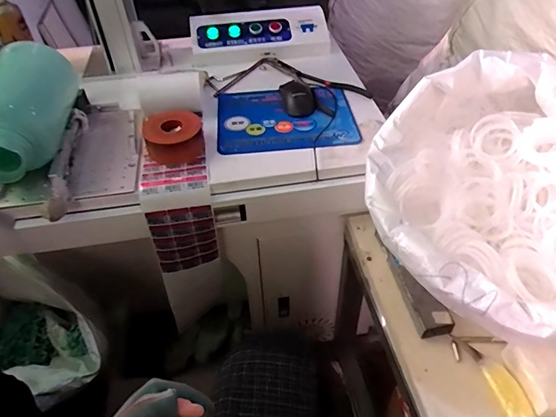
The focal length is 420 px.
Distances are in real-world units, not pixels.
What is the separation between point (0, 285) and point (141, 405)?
34.60 inches

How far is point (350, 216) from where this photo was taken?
77.5cm

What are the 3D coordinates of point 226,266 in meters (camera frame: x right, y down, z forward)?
(-0.100, 0.112, 0.817)

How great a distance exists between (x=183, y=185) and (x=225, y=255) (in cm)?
17.7

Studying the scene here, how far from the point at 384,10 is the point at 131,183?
97.2cm

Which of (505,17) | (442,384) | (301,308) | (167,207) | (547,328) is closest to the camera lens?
(547,328)

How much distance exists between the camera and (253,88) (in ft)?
2.985

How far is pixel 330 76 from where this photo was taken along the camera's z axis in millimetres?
1001

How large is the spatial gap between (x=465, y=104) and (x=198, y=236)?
0.483 metres

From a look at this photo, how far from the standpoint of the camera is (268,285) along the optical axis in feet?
2.965

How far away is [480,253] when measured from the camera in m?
0.484

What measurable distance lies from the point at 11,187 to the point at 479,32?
37.22 inches

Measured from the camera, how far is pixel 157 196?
26.66 inches

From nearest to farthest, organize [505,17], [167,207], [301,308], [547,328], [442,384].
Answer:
[547,328]
[442,384]
[167,207]
[505,17]
[301,308]

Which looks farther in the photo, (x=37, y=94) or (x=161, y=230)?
(x=37, y=94)

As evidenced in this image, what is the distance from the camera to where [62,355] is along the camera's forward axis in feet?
3.376

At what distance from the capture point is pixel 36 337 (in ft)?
3.641

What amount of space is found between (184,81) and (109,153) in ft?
0.626

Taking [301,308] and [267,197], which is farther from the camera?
[301,308]

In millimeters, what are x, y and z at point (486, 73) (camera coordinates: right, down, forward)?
(287, -186, 577)

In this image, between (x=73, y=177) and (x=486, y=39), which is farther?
(x=486, y=39)

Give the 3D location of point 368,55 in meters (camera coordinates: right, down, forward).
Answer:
(0.303, -0.512, 1.400)

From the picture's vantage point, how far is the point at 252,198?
0.699 meters
